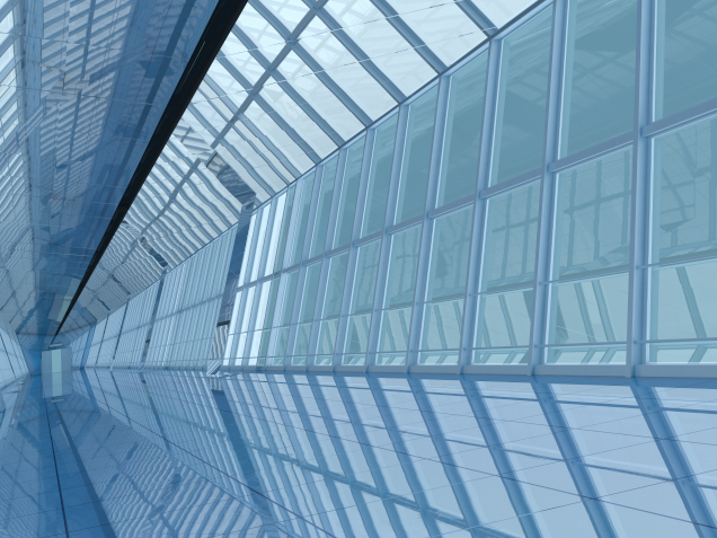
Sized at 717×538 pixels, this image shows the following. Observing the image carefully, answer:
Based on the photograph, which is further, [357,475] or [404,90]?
[404,90]

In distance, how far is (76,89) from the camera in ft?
36.0

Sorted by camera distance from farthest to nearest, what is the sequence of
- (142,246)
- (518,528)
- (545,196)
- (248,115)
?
1. (142,246)
2. (248,115)
3. (545,196)
4. (518,528)

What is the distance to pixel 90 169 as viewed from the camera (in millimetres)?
15683

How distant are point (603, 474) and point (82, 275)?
31.7m

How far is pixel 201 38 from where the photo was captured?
9.38 metres

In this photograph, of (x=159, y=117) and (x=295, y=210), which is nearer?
(x=159, y=117)

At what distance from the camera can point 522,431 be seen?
6724 millimetres

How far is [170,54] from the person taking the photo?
373 inches

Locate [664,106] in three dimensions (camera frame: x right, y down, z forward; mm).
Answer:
(14198, -7293, 43675)

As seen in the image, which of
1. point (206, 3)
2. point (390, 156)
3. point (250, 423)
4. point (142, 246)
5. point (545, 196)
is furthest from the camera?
point (390, 156)

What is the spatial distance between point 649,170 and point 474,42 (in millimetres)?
4822

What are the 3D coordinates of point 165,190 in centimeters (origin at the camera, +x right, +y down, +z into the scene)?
(-371, -151, 1875)

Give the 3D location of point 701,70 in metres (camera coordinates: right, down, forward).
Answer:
(16.72, -9.35, 45.34)

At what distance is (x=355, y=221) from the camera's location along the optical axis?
19.1 metres

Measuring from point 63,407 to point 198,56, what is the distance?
39.9 ft

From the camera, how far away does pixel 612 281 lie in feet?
128

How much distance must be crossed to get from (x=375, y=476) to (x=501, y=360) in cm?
2899

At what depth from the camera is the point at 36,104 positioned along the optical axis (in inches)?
462

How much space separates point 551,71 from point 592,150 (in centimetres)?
156

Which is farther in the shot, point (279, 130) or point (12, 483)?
point (279, 130)

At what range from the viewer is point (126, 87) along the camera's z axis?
35.3 feet

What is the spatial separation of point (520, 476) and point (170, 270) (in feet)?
129
